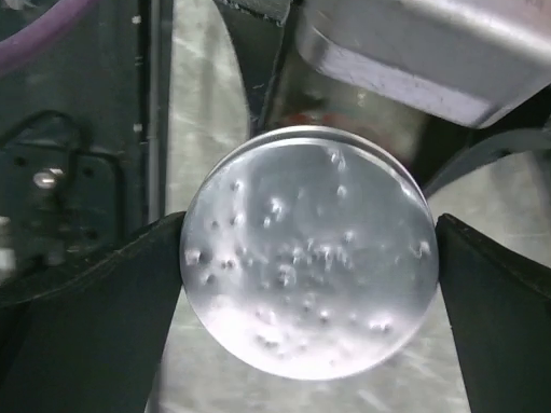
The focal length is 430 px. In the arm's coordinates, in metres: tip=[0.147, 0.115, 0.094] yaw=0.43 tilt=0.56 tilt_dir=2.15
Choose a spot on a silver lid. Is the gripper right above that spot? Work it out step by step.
Silver lid: at (310, 259)
Going straight down, the gripper lands at: (309, 223)
Error right in the picture ≈ 0.004 m
Error up in the picture ≈ -0.002 m
Picture right, in the arm's axes = (cos(yaw), sin(yaw)) = (cos(0.43), sin(0.43)) = (0.909, 0.417)
Picture up, in the arm's axes = (-sin(yaw), cos(yaw)) = (-0.417, 0.909)
Move = error right × picture right + error up × picture up = 0.004 × (0.909, 0.417) + (-0.002) × (-0.417, 0.909) = (0.004, 0.000) m
Goal = tip + move = (0.147, 0.115) + (0.004, 0.000) = (0.151, 0.115) m
Length of the move = √(0.004² + 0.000²) = 0.004 m
Lined up (within 0.02 m)? 0.004 < 0.02, so yes
